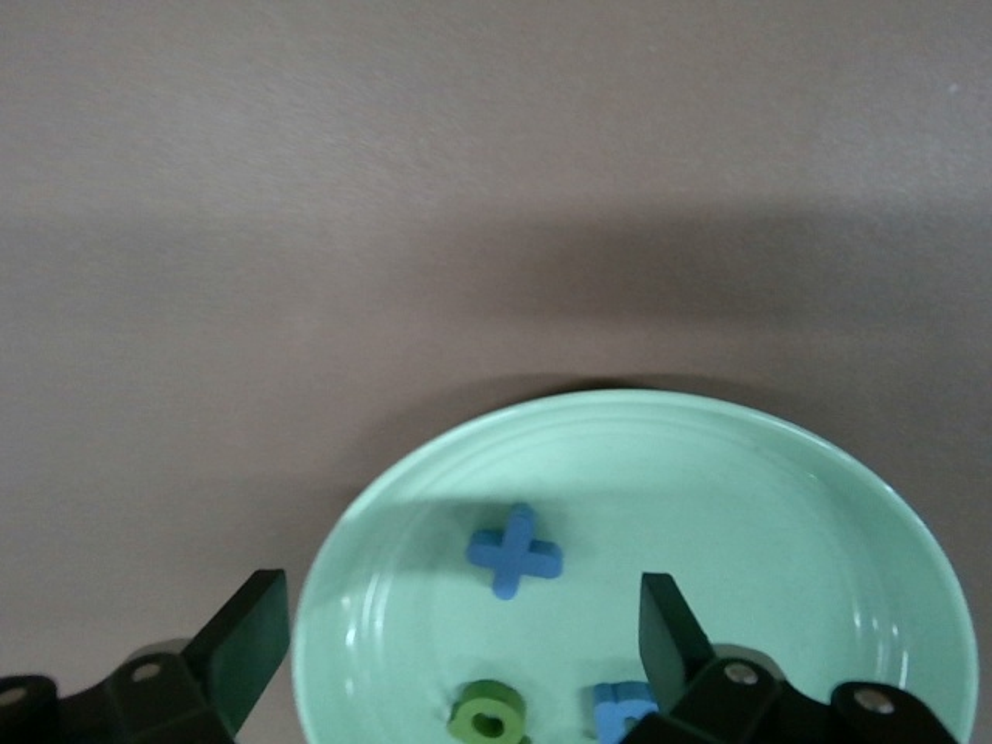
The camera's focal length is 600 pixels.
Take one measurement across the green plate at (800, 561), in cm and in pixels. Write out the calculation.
Actual span: about 17.4 cm
Opposite edges: (311, 568), (948, 564)
Apparent span = sqrt((948 - 311)^2 + (568 - 564)^2) = 637 px
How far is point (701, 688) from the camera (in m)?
0.10
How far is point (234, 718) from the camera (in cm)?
12.2
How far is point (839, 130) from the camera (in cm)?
16.0
